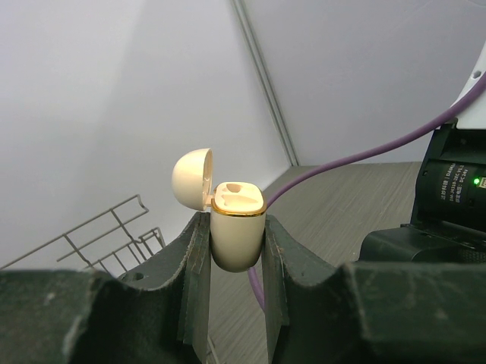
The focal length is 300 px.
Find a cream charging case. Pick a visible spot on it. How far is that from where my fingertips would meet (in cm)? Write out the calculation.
Where the fingertips would meet: at (237, 220), depth: about 14.9 cm
Cream charging case: at (237, 204), depth: about 11.6 cm
Forward = object depth - fingertip depth = 11.6 - 14.9 = -3.3 cm
Right of the fingertips: about 0.1 cm
Down from the fingertips: about -1.0 cm
Distance = sqrt(forward^2 + right^2 + down^2) = sqrt((-3.3)^2 + 0.1^2 + (-1.0)^2) = 3.4 cm
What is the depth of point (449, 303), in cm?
3.2
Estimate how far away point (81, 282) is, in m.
0.03
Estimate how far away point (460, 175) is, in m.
0.20
